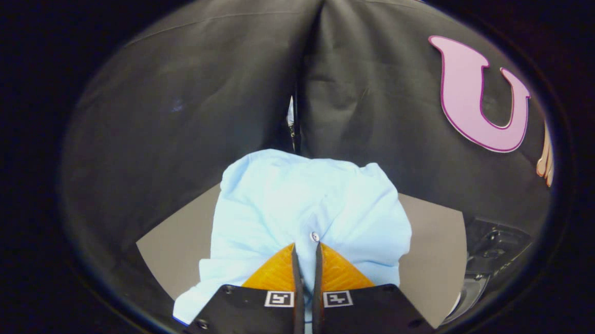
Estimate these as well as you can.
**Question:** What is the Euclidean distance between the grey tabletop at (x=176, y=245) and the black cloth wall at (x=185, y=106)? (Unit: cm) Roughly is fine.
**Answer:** 20

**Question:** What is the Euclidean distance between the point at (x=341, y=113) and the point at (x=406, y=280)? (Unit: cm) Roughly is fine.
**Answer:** 39

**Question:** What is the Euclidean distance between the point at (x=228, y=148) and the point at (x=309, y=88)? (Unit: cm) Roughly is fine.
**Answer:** 25

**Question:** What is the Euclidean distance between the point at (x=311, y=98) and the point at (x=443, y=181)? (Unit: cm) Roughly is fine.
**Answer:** 42

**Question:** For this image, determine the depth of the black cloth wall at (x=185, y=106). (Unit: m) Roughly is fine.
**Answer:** 0.18

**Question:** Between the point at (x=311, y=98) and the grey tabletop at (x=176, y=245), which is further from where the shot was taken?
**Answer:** point at (x=311, y=98)

